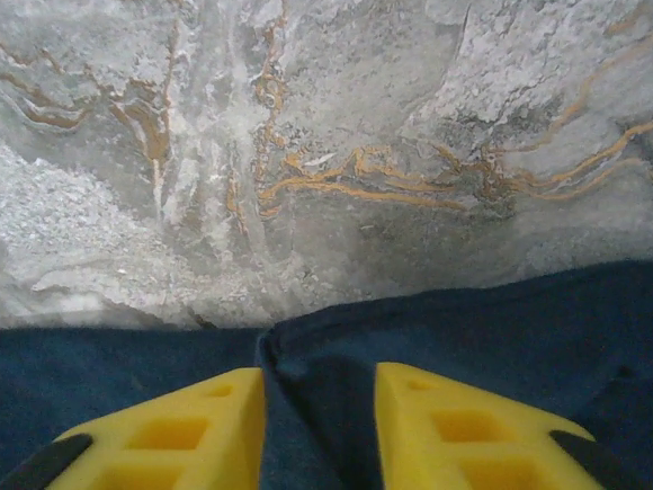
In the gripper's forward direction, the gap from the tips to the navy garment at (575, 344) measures 2 cm.
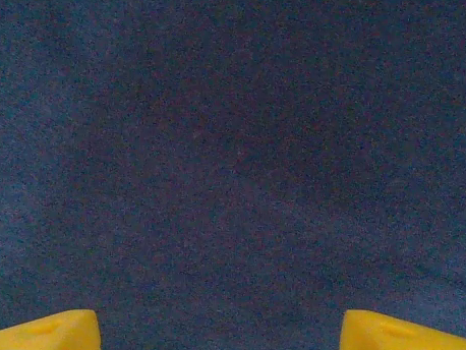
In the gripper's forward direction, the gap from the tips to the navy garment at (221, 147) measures 4 cm.
